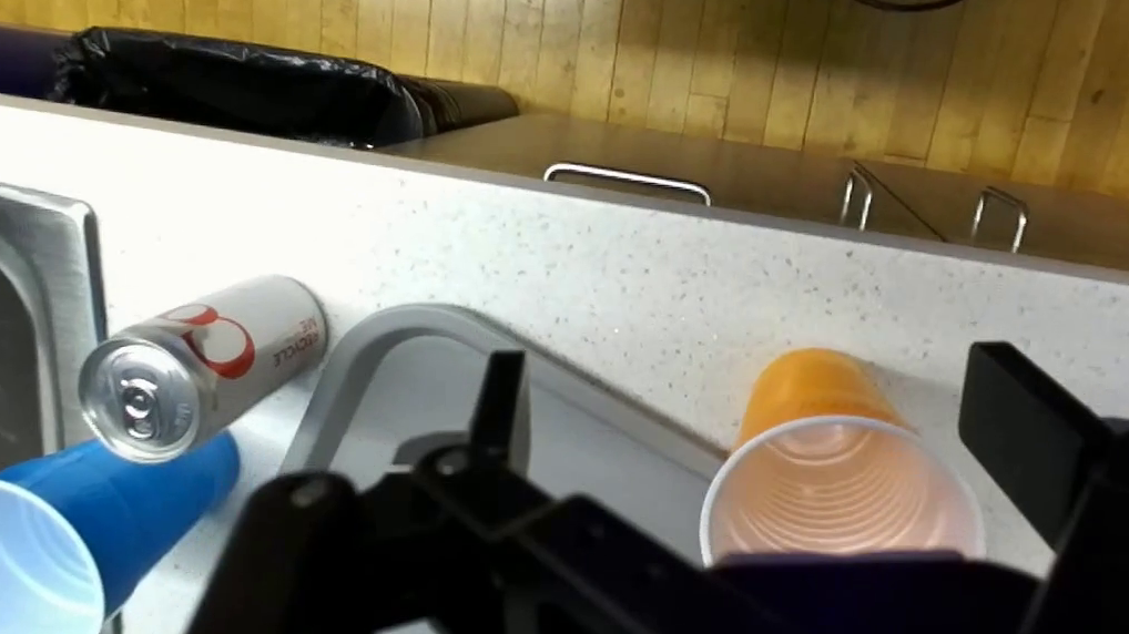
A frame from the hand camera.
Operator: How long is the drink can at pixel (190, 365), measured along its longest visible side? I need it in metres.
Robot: Best guess, 0.111 m.
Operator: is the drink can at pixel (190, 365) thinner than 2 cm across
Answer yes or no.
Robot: No
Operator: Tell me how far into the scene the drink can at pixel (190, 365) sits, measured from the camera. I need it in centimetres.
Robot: That's 32.0 cm.
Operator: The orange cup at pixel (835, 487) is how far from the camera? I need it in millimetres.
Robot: Close to 363 mm.
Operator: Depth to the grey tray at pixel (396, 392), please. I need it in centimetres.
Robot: Estimated at 41.8 cm.
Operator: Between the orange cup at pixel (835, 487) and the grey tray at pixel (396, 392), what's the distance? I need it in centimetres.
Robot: Around 22.0 cm.
